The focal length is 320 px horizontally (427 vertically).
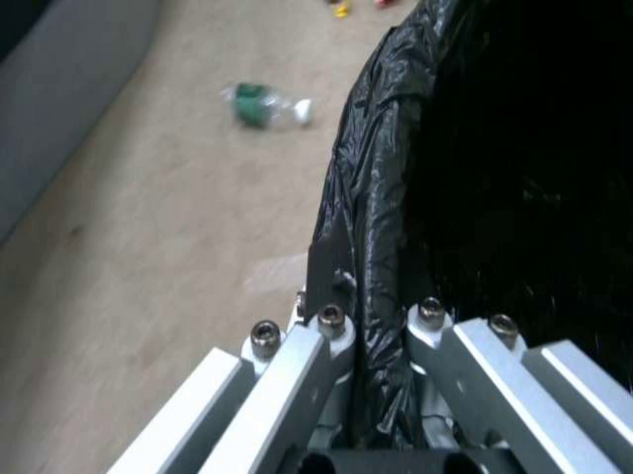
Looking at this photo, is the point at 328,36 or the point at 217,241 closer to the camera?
the point at 217,241

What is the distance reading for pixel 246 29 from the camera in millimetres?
811

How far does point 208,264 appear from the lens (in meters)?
0.503

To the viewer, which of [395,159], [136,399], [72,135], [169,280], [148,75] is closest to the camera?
[395,159]

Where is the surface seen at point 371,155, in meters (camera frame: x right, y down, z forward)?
(0.022, -0.025, 0.127)

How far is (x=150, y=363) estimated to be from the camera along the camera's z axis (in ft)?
1.448

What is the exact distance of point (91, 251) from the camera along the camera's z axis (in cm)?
54.7

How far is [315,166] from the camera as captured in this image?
570mm

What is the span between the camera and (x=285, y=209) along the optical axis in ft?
1.748

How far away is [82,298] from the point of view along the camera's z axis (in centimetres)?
50.7

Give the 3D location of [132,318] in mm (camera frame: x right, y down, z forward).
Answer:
(-274, 86, 478)

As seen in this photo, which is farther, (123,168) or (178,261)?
(123,168)

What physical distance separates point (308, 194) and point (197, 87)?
0.373 metres

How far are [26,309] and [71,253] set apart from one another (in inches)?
3.47

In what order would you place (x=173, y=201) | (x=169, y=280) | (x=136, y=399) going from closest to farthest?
(x=136, y=399)
(x=169, y=280)
(x=173, y=201)

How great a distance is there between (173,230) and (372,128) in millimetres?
491

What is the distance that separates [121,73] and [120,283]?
46.5 centimetres

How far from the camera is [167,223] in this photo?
0.553 m

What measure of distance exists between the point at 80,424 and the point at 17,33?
0.502m

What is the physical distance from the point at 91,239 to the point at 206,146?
9.27 inches

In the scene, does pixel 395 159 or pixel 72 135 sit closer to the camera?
pixel 395 159

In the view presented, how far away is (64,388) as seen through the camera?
1.453 feet

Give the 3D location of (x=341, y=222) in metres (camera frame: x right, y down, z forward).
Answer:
(0.010, -0.005, 0.131)
